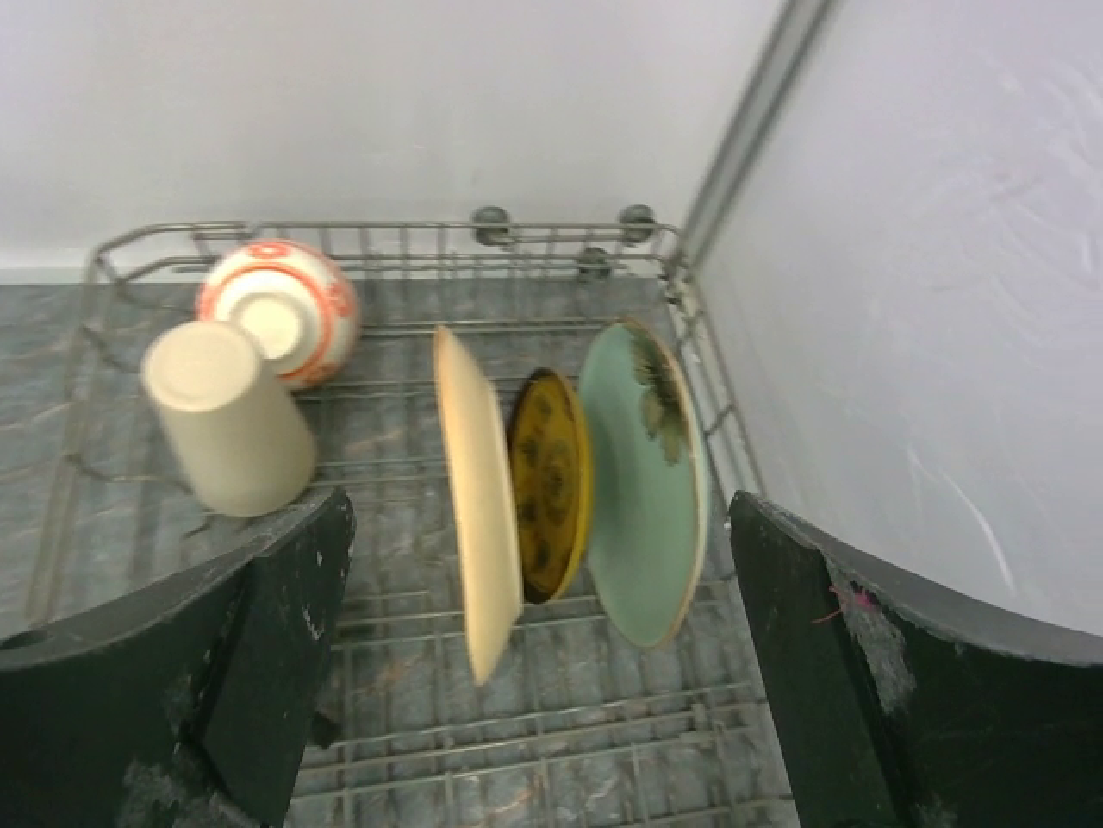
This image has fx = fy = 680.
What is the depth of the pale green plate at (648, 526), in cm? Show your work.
True size: about 18.3 cm
Edges: (637, 322), (654, 646)
Size in the image = sqrt((654 - 637)^2 + (646 - 322)^2) = 324 px
Distance from the camera = focal length * true size / size in the image = 680 * 18.3 / 324 = 38.4 cm
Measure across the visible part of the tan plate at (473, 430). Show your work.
True size: about 16.1 cm
Edges: (462, 344), (500, 656)
Size in the image = sqrt((500 - 462)^2 + (656 - 344)^2) = 314 px
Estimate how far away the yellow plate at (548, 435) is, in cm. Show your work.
True size: about 14.3 cm
Edges: (540, 369), (565, 590)
Size in the image = sqrt((565 - 540)^2 + (590 - 369)^2) = 222 px
Distance from the camera = focal length * true size / size in the image = 680 * 14.3 / 222 = 43.8 cm
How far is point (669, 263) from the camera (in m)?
0.651
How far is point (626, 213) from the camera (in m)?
0.573
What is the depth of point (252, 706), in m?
0.099
